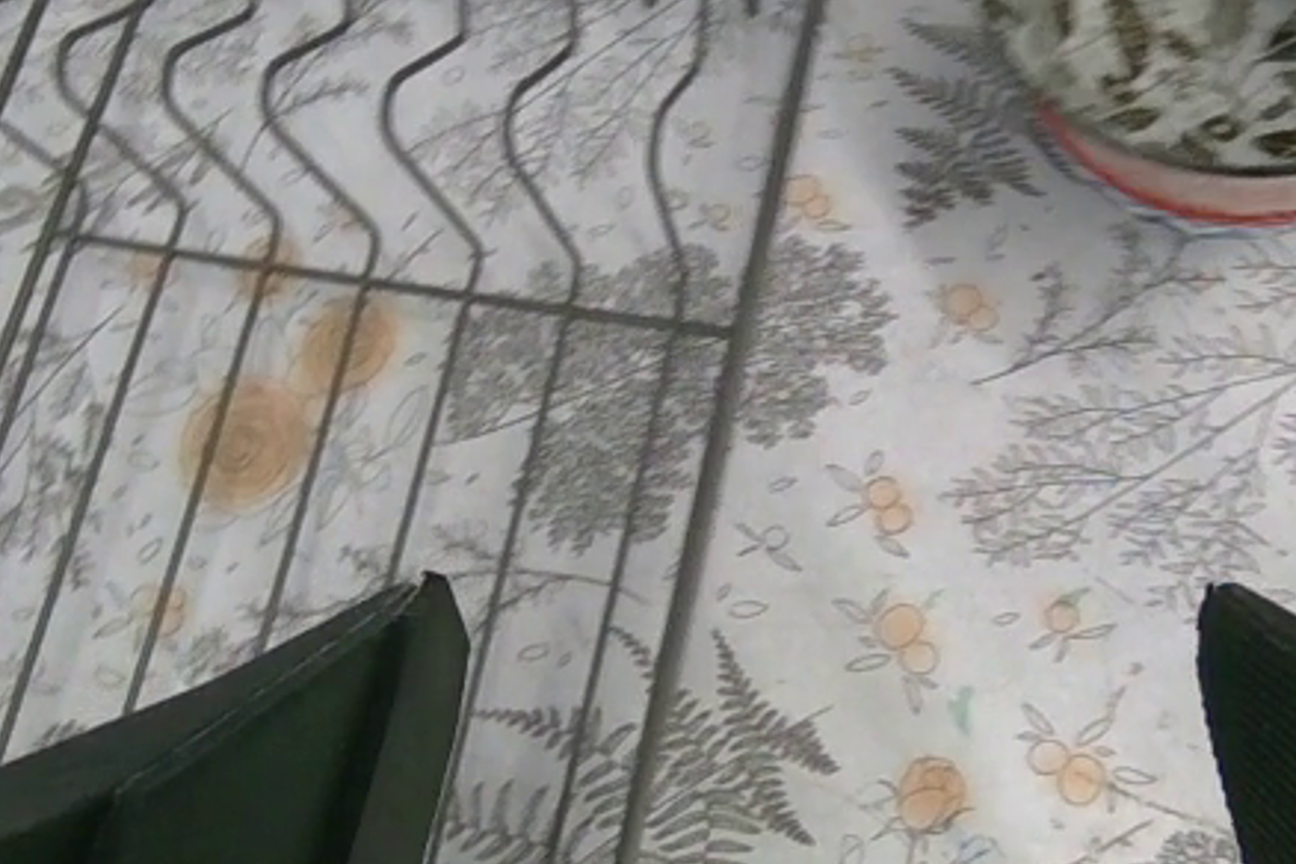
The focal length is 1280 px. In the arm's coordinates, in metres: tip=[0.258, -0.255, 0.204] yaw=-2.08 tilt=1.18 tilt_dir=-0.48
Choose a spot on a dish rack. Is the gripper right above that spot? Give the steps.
Dish rack: at (324, 125)
Going straight down, the gripper lands at: (876, 730)
Gap right in the picture ≈ -0.173 m
Gap up in the picture ≈ 0.186 m
Picture right, in the arm's axes = (cos(yaw), sin(yaw)) = (cos(-2.08), sin(-2.08)) = (-0.487, -0.873)
Picture up, in the arm's axes = (-sin(yaw), cos(yaw)) = (0.873, -0.487)
Move = gap right × picture right + gap up × picture up = -0.173 × (-0.487, -0.873) + 0.186 × (0.873, -0.487) = (0.247, 0.060) m
New position = tip + move = (0.258, -0.255) + (0.247, 0.060) = (0.505, -0.195) m
Length of the move = √(0.247² + 0.060²) = 0.254 m
Lined up (within 0.02 m)? 0.254 ≥ 0.02, so no
